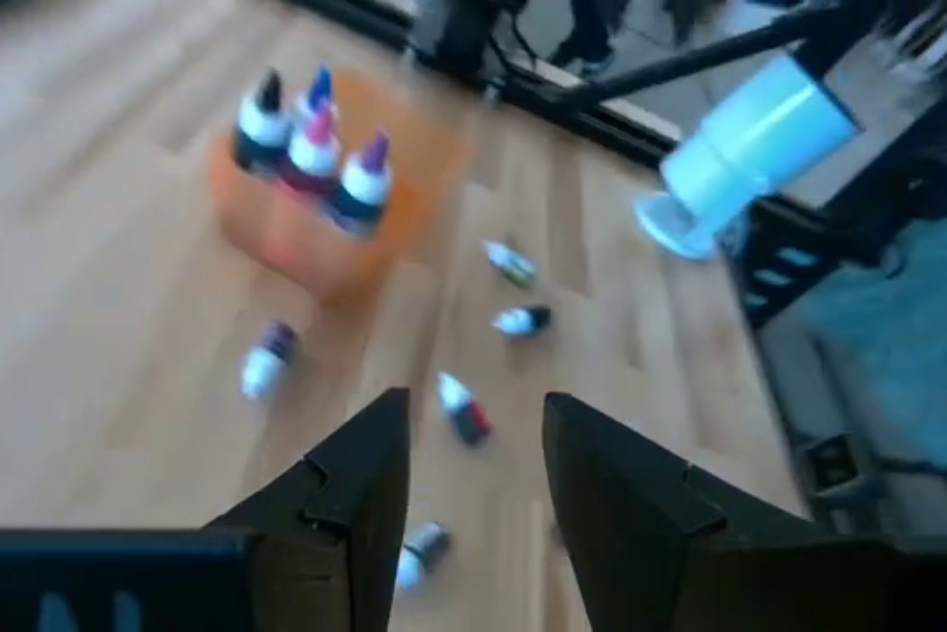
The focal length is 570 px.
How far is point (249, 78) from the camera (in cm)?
52.0
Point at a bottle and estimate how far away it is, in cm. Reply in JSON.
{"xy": [262, 122], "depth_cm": 33.6}
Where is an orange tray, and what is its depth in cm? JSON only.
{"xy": [277, 227], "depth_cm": 36.5}
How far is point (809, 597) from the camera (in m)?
0.04
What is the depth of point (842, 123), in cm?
51.4
